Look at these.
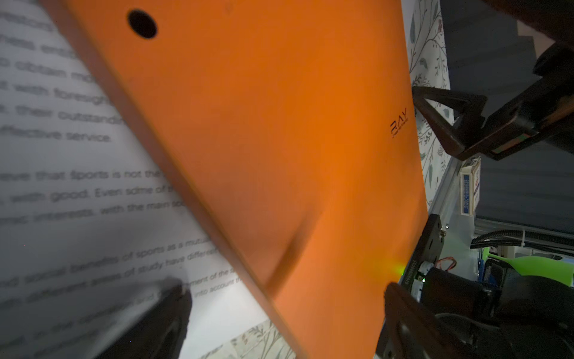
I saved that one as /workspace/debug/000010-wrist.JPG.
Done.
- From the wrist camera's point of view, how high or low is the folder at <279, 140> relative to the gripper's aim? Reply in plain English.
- Move 5.8 centimeters up.
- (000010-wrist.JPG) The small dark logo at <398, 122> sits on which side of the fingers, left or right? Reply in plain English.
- That's right.
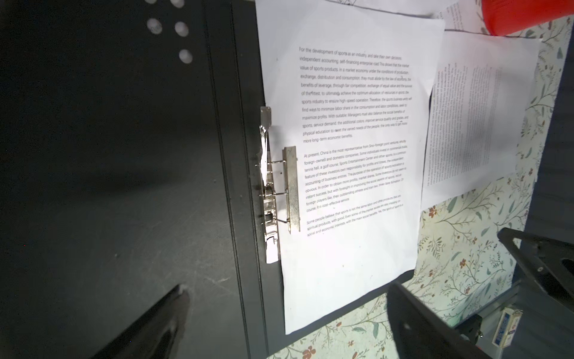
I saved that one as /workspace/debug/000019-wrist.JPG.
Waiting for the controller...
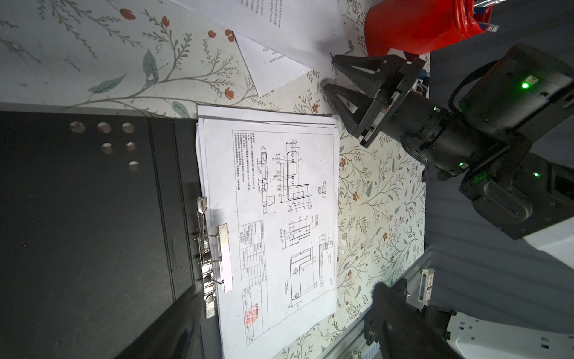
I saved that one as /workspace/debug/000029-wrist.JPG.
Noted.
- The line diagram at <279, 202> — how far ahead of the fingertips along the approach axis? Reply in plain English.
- 16.9 centimeters or so.
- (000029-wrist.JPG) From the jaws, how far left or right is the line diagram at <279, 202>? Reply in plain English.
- My estimate is 0.7 centimeters left.
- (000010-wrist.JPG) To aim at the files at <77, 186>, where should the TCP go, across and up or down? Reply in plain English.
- You'd go 7.3 centimeters left and 5.4 centimeters up.
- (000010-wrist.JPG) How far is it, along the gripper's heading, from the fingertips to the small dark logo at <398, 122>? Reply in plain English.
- Approx. 14.1 centimeters.
